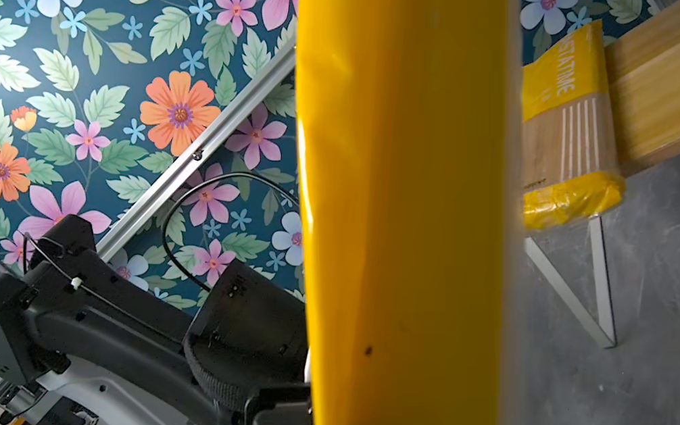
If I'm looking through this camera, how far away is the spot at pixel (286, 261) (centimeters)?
76.4 cm
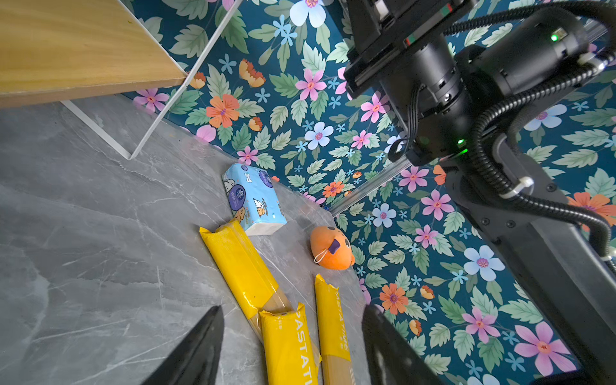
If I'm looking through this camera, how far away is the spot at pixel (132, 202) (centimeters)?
30.2 cm
